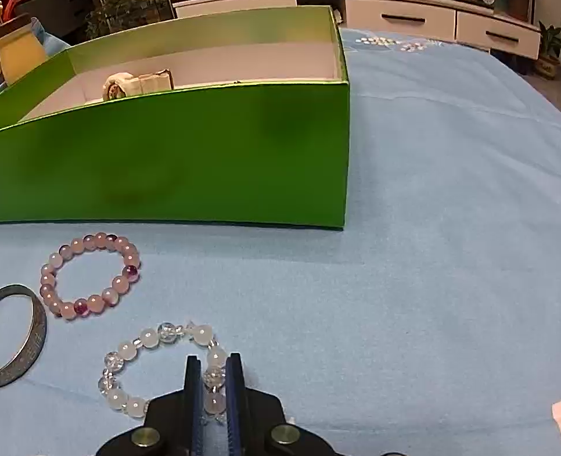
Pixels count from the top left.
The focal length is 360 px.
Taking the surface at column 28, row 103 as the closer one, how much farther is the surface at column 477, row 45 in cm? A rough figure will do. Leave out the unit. 132
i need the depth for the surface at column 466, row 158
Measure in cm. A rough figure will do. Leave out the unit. 22
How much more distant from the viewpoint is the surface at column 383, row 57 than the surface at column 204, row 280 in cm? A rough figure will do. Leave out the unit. 22
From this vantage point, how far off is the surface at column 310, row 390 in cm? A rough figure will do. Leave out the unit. 12
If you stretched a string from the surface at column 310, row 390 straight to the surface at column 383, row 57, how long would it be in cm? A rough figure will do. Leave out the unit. 39
